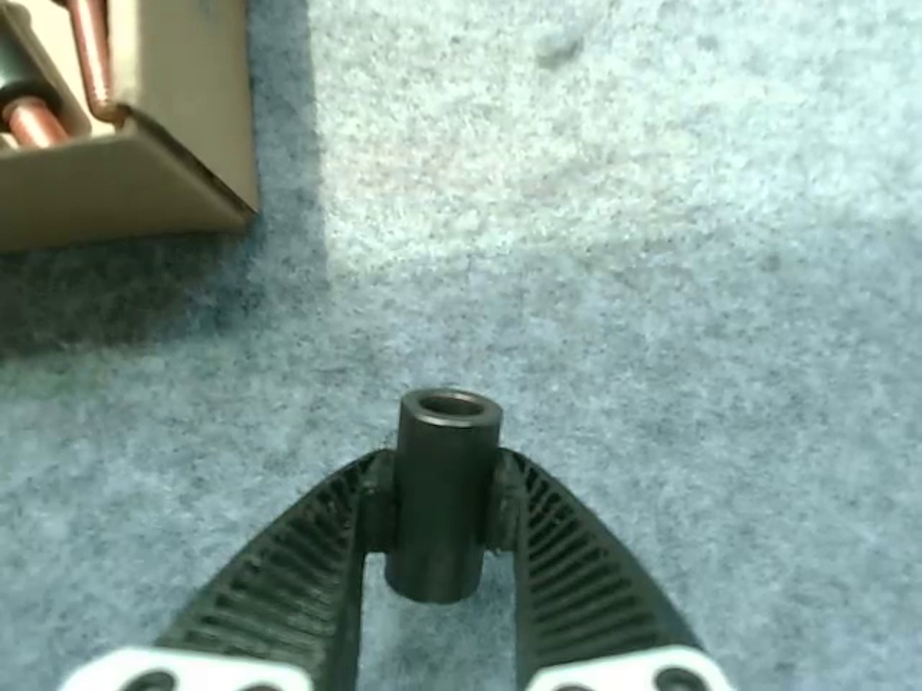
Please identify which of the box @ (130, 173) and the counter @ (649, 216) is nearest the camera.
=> box
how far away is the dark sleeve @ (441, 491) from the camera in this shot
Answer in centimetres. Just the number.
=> 11.3
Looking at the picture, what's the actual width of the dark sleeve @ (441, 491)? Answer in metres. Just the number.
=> 0.017
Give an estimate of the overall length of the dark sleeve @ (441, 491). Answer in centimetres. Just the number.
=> 3.9
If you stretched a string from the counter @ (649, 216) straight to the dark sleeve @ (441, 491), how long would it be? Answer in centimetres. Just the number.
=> 8.2
